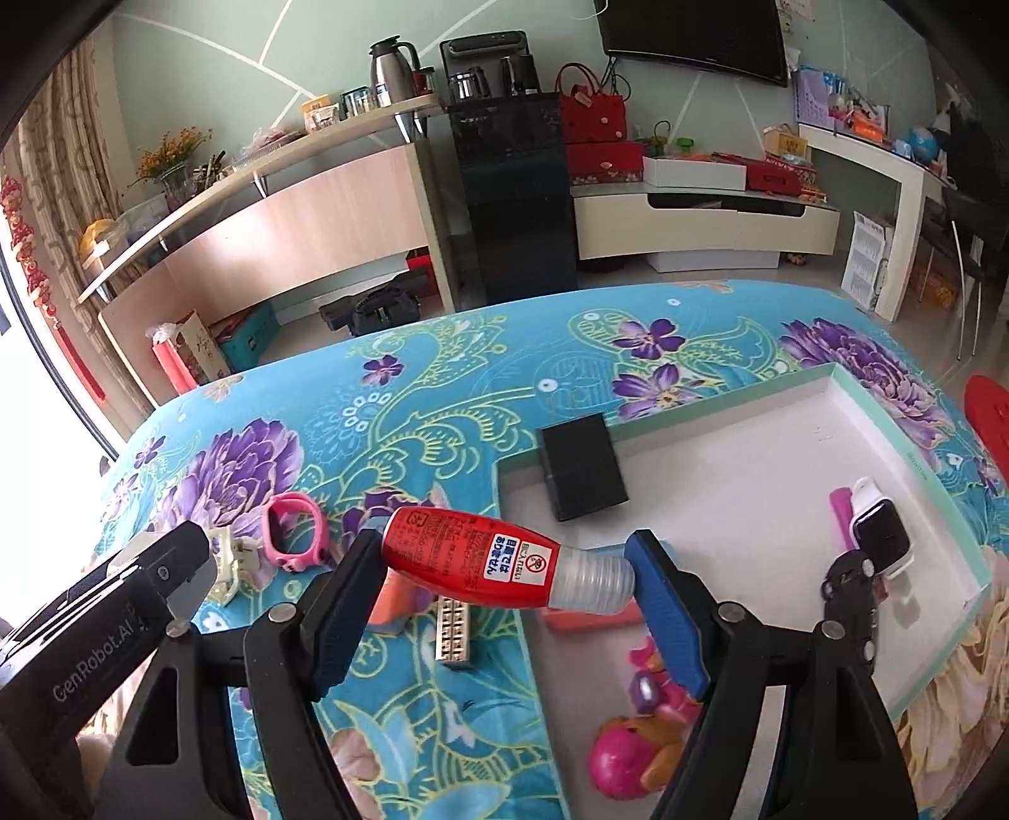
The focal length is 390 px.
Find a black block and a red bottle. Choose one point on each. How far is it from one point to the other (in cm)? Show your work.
Black block: pixel (583, 467), depth ≈ 20.0 cm
Red bottle: pixel (478, 557), depth ≈ 10.3 cm
Offset across the image ≈ 5.2 cm
Depth offset = 20.0 − 10.3 = 9.7 cm
Distance = √(offset across the image² + depth offset²) = √(5.2² + 9.7²) = 11.0 cm
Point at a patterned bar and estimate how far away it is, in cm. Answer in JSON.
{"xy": [454, 634], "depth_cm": 16.9}
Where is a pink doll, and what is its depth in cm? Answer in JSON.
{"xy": [637, 750], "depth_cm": 10.1}
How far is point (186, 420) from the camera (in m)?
0.379
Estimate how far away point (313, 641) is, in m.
0.061
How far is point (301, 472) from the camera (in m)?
0.284
